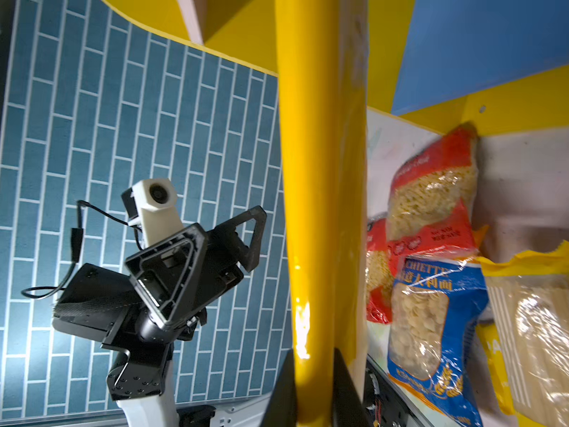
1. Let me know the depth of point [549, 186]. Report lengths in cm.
Around 24.8 centimeters.
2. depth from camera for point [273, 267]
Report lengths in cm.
Around 73.8 centimeters.
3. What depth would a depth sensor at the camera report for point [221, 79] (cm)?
Around 67.8 centimeters.
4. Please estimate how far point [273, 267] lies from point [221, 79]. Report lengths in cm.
Around 51.2 centimeters.
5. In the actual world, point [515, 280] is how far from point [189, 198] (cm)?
Around 67.3 centimeters.
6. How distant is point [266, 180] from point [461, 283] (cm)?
Around 53.9 centimeters.
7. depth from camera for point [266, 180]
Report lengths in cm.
Around 71.9 centimeters.
